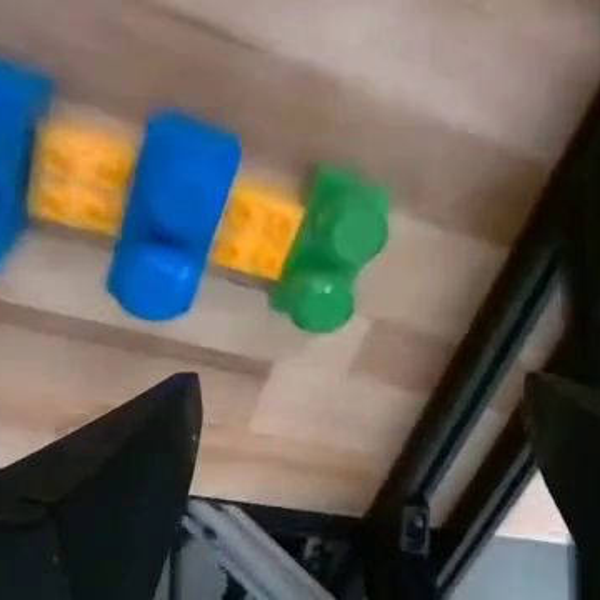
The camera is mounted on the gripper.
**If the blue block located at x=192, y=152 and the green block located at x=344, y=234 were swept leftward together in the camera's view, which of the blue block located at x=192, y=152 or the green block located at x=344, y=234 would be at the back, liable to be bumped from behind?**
the green block

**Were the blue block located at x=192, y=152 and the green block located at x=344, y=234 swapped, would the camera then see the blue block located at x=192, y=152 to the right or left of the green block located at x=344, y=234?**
right

